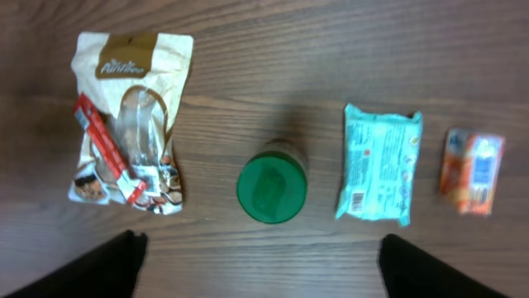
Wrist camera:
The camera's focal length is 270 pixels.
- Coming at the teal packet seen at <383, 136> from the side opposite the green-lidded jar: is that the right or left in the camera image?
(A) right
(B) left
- A
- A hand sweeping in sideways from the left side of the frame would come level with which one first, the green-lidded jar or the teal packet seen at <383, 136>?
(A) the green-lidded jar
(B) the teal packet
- A
